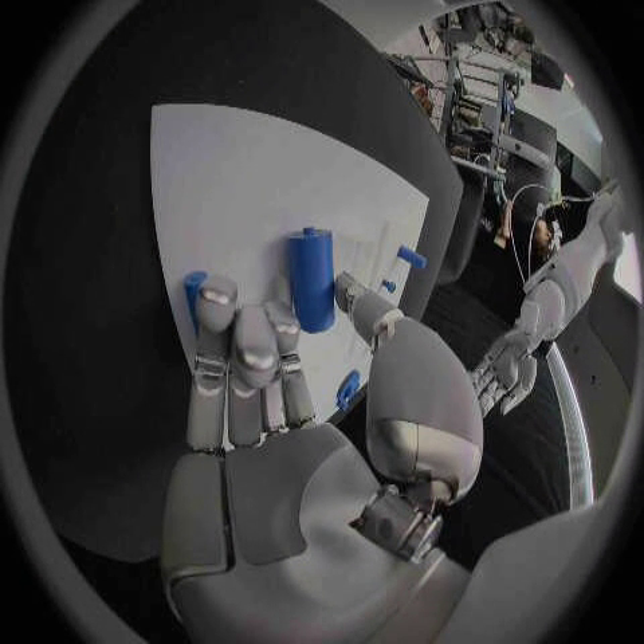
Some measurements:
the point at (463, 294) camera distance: 228.2 cm.
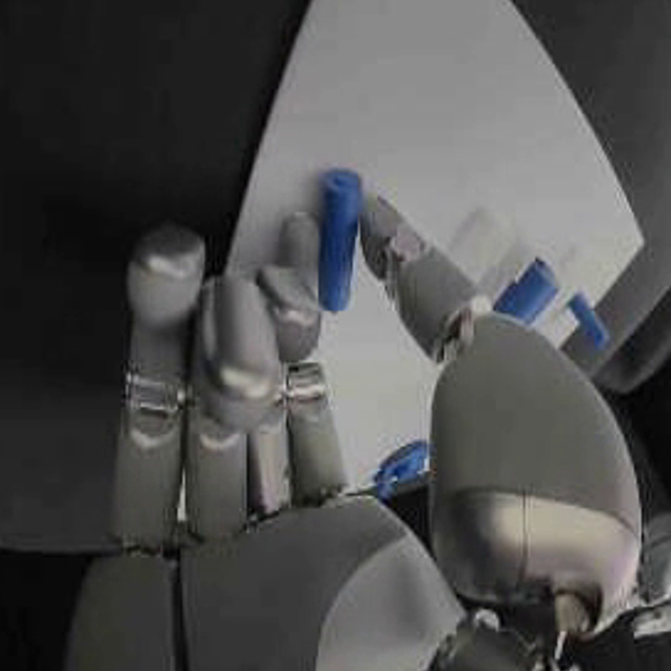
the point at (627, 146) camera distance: 16.3 cm.
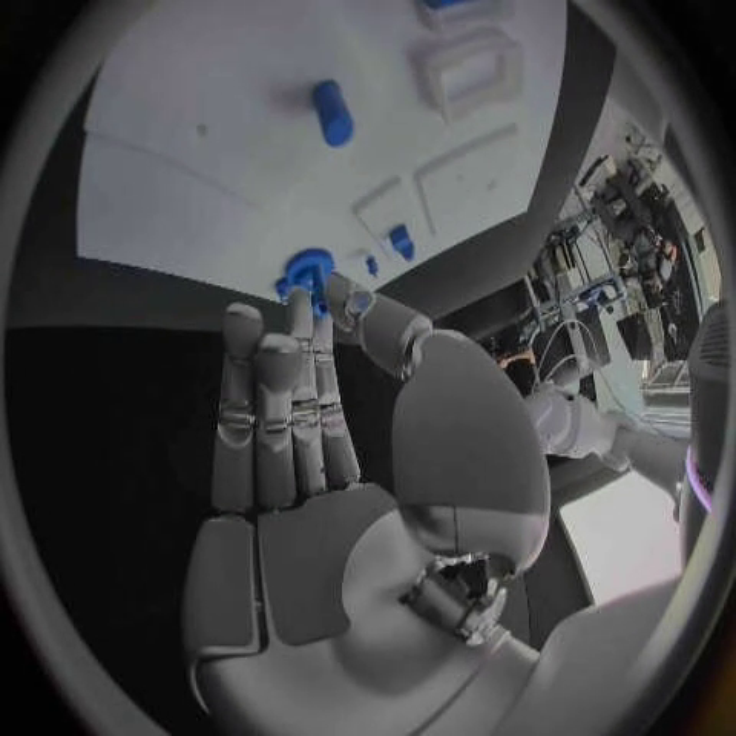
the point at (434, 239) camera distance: 26.3 cm.
